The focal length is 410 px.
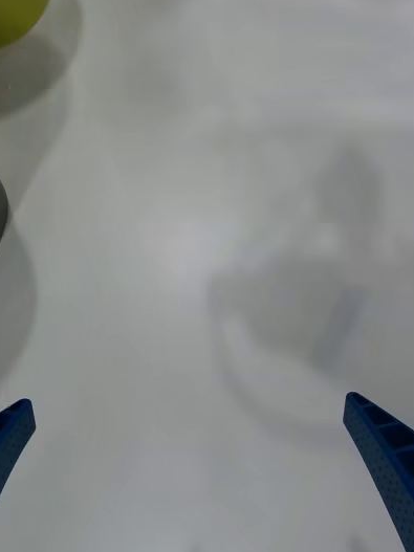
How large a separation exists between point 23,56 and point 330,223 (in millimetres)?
390

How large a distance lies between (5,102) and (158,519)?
1.464 feet

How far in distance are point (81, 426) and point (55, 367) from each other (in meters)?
0.058

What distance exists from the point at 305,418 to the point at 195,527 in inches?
4.76

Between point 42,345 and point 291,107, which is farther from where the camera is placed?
point 291,107

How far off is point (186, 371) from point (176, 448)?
2.47 inches

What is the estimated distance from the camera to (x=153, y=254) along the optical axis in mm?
381

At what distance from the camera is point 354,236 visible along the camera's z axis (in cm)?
36.7

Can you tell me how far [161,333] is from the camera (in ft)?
1.175

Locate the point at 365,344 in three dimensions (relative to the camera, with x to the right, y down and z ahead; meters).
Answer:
(0.129, 0.056, 0.338)

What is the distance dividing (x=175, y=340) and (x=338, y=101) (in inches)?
10.99

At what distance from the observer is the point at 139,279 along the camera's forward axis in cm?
37.5

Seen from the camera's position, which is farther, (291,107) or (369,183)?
(291,107)

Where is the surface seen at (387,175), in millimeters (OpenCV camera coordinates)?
(163, -91, 380)

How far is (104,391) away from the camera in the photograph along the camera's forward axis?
34.8cm

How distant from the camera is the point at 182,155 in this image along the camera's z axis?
40.8cm

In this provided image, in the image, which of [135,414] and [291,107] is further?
[291,107]

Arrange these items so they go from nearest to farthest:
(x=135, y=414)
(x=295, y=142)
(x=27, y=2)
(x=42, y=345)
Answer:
(x=135, y=414)
(x=42, y=345)
(x=295, y=142)
(x=27, y=2)

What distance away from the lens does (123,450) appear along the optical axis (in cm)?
33.3

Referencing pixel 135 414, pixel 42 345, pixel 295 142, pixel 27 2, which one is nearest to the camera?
pixel 135 414

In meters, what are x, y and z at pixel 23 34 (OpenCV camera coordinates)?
(-0.211, -0.279, 0.474)

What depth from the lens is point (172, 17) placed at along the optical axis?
460 mm

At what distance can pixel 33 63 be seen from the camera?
46.3 centimetres
